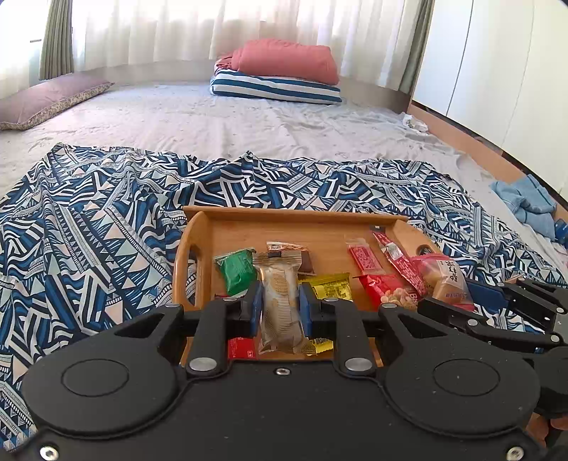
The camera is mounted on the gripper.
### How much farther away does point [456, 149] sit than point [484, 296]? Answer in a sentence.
Relative to the camera, point [456, 149] is deeper than point [484, 296] by 90 cm.

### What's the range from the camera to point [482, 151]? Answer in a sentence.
In camera coordinates, point [482, 151] has a depth of 98 cm.

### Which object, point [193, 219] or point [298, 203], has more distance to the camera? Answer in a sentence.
For point [193, 219] versus point [298, 203], the deeper object is point [298, 203].

